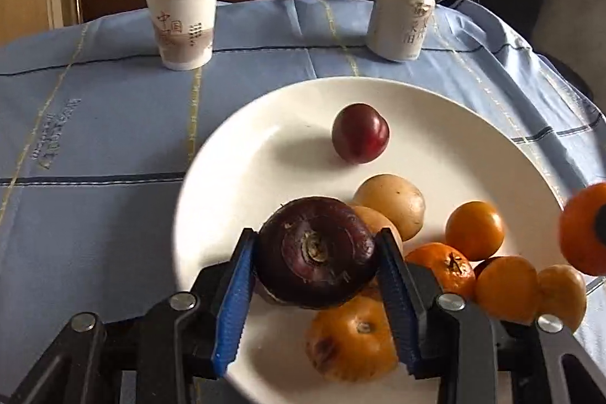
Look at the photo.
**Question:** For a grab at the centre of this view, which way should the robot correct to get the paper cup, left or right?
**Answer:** left

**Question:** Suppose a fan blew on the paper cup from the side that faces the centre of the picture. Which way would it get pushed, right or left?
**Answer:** left

